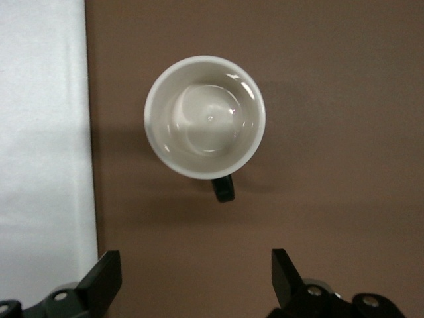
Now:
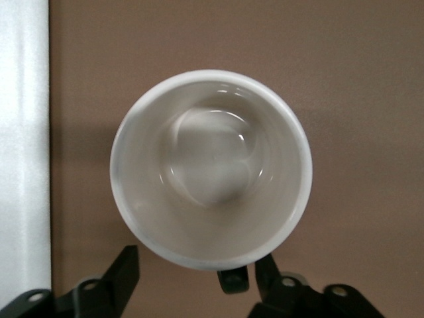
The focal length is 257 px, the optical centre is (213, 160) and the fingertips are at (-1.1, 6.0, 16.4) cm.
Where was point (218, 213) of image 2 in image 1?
[213, 158]
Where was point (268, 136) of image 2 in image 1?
[246, 103]
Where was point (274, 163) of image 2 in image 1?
[250, 119]
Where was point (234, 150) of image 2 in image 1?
[223, 114]
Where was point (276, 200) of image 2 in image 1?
[250, 140]
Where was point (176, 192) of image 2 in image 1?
[183, 145]
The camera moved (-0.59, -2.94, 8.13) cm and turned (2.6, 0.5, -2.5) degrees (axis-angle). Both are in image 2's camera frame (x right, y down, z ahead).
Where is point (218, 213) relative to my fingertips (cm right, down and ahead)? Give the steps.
Same point in image 1: (213, 158)
Lens distortion: small
Corrected for the turn = (213, 158) rotated by (-2.6, -0.5, 2.5) degrees = (211, 170)
Parallax in y = 170 - 213 = -43 px
Pixels from centre = 170 - 160 = 10 px
Depth = (focal length * move down - pixels from centre * move ahead) / parallax = (257 * (-2.94) - 10 * 8.13) / (-43) = (-755.58 - 81.3) / (-43) = -836.88 / (-43) = 19.5 cm
Right of the camera = (x - centre x) * depth / focal length = (218 - 213) * 19.5 / 257 = 0.4 cm
Down from the camera = (y - centre y) * depth / focal length = (213 - 160) * 19.5 / 257 = 4.0 cm
From the fingertips = (right, down, depth) - fingertips = (0.4, 4.0, 19.5) - (-1.1, 6.0, 16.4) = (1.5, -2.0, 3.1) cm
Between the fingers? no
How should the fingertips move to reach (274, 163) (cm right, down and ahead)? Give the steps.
Same point in image 1: (250, 119)
Lens distortion: small
Corrected for the turn = (250, 119) rotated by (-2.6, -0.5, 2.5) degrees = (249, 133)
Parallax in y = 133 - 163 = -30 px
Pixels from centre = 133 - 160 = -27 px
Depth = (focal length * move down - pixels from centre * move ahead) / parallax = (257 * (-2.94) - (-27) * 8.13) / (-30) = (-755.58 - (-219.51)) / (-30) = -536.07 / (-30) = 17.9 cm
Right of the camera = (x - centre x) * depth / focal length = (274 - 213) * 17.9 / 257 = 4.2 cm
Down from the camera = (y - centre y) * depth / focal length = (163 - 160) * 17.9 / 257 = 0.2 cm
From the fingertips = (right, down, depth) - fingertips = (4.2, 0.2, 17.9) - (-1.1, 6.0, 16.4) = (5.3, -5.8, 1.5) cm
Between the fingers? no
